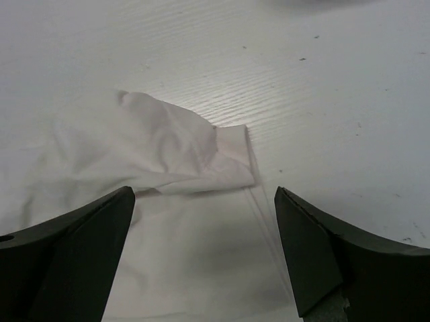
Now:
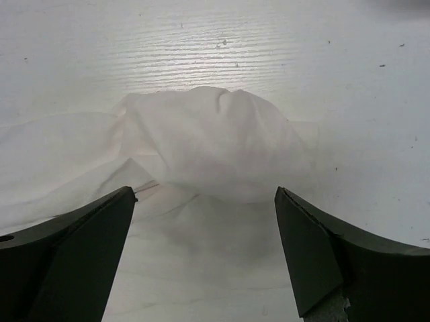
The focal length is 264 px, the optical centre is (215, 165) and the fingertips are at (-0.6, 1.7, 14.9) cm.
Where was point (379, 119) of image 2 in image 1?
[313, 112]
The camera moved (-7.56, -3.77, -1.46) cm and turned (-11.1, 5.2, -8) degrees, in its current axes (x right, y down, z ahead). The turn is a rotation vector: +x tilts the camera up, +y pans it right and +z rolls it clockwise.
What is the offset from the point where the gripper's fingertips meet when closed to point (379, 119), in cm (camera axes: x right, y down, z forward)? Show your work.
In image 1: (313, 112)
Lens distortion: small
Without the rotation = (313, 112) rotated by (11.1, -5.2, 8) degrees = (301, 72)
Shift in x = 301 - 379 = -78 px
Pixels from centre = 301 - 215 = 86 px
Depth = (focal length * move right - pixels from centre * move ahead) / shift = (264 * (-7.56) - 86 * (-1.46)) / (-78) = (-1995.84 - (-125.56)) / (-78) = -1870.28 / (-78) = 24.0 cm
Right of the camera: about 15.2 cm
Down from the camera: about -4.2 cm
Offset = (right, down, depth) - fingertips = (15.2, -4.2, 24.0) - (-0.6, 1.7, 14.9) = (15.8, -5.9, 9.1) cm
Between the fingers? no
